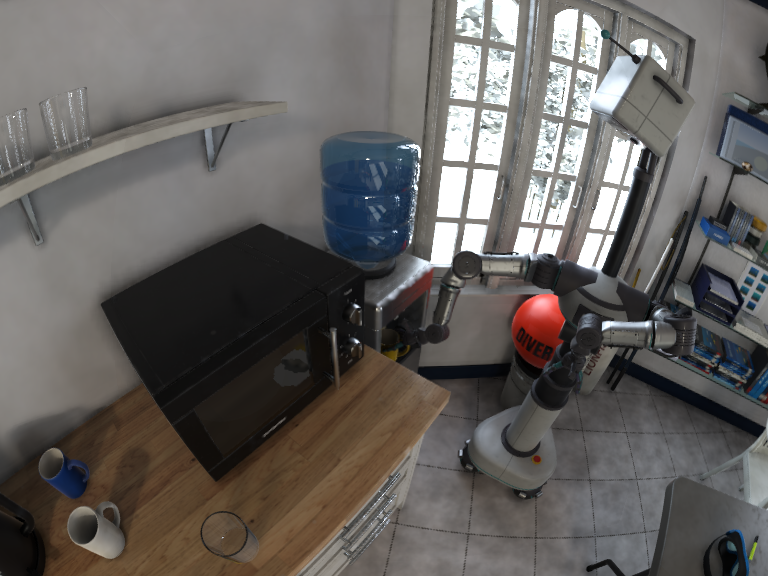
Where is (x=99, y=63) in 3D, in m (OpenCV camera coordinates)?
(-0.515, -0.407, 0.383)

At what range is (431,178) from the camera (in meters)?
1.354

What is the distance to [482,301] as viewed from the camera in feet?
5.398

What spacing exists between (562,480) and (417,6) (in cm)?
212.4

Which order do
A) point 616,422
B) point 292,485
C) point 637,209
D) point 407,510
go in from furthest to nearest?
point 616,422 > point 407,510 > point 637,209 > point 292,485

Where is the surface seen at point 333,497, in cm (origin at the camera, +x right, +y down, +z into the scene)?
(-9.4, 38.9, 56.0)

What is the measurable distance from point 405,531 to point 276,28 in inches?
70.82

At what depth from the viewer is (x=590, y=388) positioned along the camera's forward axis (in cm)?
180.5

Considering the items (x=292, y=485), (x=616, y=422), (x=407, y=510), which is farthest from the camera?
(x=616, y=422)

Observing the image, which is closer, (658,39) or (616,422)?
(658,39)

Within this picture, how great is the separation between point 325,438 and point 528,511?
1.235 metres

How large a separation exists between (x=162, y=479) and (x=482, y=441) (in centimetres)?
122.2

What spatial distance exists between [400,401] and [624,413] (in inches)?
71.42

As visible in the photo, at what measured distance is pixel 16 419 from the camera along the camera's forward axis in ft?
1.377

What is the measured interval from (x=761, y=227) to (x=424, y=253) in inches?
71.39

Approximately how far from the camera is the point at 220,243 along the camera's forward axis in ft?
2.512

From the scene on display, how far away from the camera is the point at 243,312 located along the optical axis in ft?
1.865

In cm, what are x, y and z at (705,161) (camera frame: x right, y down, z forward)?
(166.9, -65.7, 116.7)

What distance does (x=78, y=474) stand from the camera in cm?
44.9

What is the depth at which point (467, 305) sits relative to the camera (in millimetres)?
1655

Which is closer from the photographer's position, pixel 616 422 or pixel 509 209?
pixel 509 209

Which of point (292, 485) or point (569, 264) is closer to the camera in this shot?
point (292, 485)

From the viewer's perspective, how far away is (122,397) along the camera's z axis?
2.210 ft
